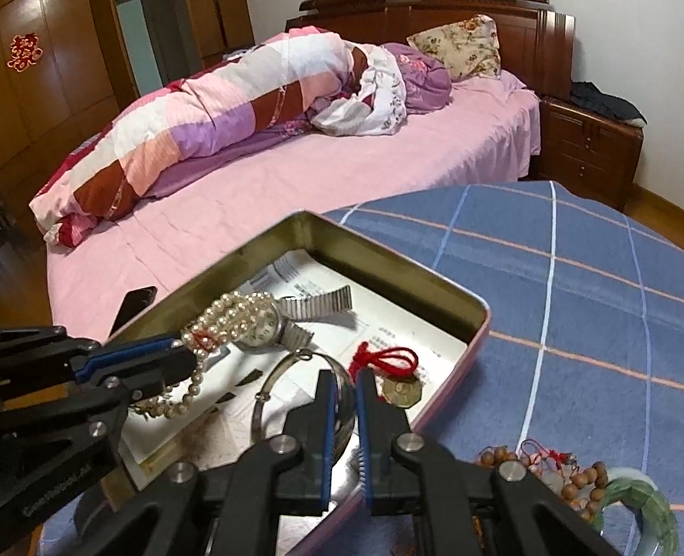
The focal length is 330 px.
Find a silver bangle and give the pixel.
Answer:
(292, 374)

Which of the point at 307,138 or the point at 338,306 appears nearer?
the point at 338,306

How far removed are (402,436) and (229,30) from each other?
3.361m

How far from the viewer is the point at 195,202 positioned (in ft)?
2.324

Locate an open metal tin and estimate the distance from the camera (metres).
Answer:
[395, 263], 0.201 metres

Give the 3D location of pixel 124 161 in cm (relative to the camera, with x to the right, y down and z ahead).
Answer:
(-55.1, -30.4, 67.5)

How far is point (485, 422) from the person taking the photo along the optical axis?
0.158m

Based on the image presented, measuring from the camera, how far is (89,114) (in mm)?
1739

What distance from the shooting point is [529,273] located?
227mm

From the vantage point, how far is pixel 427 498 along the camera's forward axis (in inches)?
2.22

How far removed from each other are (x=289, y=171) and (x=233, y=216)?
0.641 ft

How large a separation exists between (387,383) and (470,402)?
5.0cm

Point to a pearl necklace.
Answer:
[232,312]

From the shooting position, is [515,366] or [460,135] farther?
[460,135]

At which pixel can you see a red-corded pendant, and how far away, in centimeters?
(395, 369), 17.8 centimeters

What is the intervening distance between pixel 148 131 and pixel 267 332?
0.799 meters

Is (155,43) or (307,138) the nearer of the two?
(307,138)

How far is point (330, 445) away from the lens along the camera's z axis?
78mm

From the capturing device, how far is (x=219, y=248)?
0.558 metres

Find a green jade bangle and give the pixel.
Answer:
[644,515]

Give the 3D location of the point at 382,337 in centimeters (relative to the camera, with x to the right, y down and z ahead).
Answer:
(2.5, 3.6, 20.0)

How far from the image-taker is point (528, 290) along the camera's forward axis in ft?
0.709

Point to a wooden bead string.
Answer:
(541, 466)
